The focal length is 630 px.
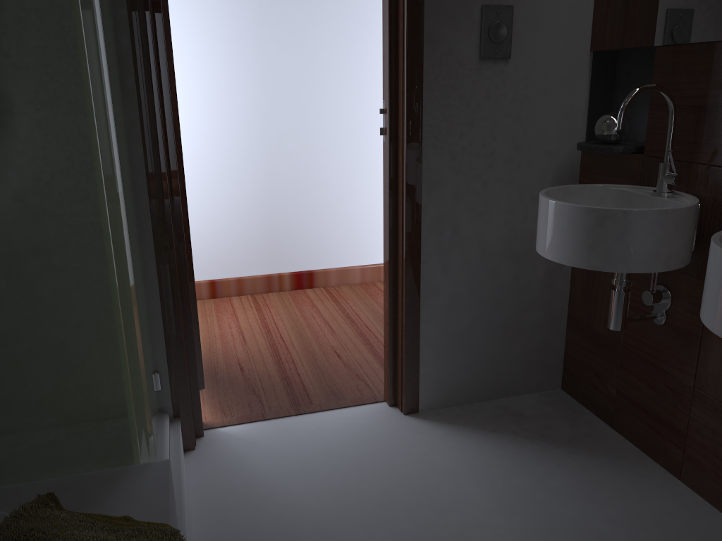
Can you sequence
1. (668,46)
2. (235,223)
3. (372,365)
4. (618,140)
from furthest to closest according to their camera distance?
(235,223) > (372,365) > (618,140) > (668,46)

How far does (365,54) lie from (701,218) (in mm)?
2242

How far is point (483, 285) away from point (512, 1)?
37.6 inches

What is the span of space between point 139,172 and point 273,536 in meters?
1.10

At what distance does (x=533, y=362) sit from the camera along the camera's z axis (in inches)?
95.1

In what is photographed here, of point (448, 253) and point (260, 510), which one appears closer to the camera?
point (260, 510)

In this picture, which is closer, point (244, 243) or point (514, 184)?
point (514, 184)

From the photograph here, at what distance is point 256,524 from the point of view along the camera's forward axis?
5.74 ft

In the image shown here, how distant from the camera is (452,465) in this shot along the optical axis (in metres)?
2.01

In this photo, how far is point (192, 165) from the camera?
11.1 feet

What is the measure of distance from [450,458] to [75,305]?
133 centimetres

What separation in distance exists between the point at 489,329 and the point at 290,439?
82cm

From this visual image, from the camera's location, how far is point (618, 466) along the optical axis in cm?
199

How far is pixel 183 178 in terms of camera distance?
6.67ft

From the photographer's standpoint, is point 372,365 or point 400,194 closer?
point 400,194

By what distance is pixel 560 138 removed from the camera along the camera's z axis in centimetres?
219

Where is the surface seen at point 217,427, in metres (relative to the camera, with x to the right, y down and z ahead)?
(-0.52, 0.56, 2.24)

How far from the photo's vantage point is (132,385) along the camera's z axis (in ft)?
4.02

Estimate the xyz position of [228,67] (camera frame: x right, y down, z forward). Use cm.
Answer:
(-70, -107, 330)

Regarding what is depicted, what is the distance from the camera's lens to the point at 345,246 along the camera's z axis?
3.76m

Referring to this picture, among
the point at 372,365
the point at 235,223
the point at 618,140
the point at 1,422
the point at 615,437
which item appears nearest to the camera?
the point at 1,422

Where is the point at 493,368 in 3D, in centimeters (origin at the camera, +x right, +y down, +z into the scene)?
(50, 37, 237)

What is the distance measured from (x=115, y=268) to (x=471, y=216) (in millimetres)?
1327
